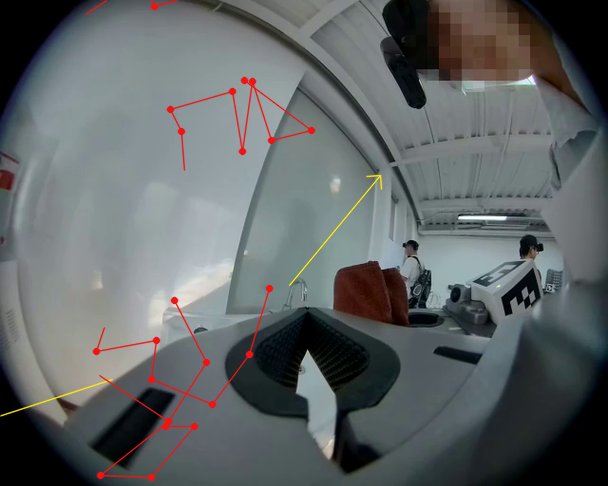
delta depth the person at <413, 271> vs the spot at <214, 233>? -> 49.9in more distance.
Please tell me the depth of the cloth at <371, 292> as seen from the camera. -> Depth: 5.1in.
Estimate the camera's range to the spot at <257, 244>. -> Its depth is about 30.9in.
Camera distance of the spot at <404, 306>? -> I'd say 4.8in.
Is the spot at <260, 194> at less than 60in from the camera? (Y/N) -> Y
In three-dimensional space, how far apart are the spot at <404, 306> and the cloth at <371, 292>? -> Approximately 1.6in.
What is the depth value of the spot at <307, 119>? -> It's 40.4in away.
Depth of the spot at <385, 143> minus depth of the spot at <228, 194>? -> It's 45.2in deeper.
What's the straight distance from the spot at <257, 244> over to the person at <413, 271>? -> Best guess: 84.2in.
